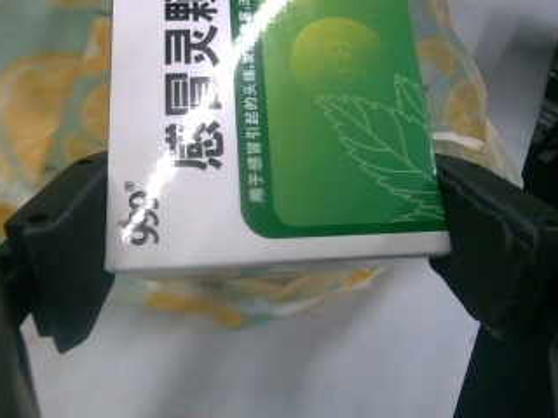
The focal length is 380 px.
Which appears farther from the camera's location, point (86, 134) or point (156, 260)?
point (86, 134)

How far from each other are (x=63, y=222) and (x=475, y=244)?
0.249 feet

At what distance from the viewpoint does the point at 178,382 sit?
0.179m

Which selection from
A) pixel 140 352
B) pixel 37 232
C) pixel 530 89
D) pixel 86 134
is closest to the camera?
pixel 37 232

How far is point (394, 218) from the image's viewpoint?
7.9 cm

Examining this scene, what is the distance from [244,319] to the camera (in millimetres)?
197

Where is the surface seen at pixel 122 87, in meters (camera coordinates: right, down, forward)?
(-0.033, -0.026, 0.078)

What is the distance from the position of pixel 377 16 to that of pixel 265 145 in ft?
0.136

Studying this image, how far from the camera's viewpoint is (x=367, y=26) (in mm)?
87

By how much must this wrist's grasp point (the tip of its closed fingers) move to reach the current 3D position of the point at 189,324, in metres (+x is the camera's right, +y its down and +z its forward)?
(-0.042, 0.064, 0.082)

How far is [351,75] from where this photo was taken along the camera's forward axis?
8.4 cm

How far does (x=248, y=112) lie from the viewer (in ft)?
0.259

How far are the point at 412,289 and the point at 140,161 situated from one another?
190 mm

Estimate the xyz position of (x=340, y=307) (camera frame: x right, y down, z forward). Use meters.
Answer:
(0.033, 0.054, 0.211)

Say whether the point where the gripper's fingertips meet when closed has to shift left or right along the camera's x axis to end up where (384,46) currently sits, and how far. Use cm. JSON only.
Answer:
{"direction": "right", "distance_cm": 2.8}

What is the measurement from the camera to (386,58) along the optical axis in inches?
3.40

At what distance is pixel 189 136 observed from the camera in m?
0.076

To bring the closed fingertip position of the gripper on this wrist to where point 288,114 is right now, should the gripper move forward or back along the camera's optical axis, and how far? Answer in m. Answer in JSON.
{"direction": "back", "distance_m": 0.028}

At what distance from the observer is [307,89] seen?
0.269ft

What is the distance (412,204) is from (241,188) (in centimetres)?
3.5

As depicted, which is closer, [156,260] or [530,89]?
[156,260]

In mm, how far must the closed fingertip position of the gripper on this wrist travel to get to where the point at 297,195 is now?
32

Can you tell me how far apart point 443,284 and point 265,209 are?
0.189 m

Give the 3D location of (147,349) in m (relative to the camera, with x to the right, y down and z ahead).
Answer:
(-0.065, 0.069, 0.181)

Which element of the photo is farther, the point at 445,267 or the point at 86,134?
the point at 86,134

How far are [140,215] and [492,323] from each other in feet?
0.229

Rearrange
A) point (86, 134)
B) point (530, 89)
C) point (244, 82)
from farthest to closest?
point (530, 89) > point (86, 134) > point (244, 82)
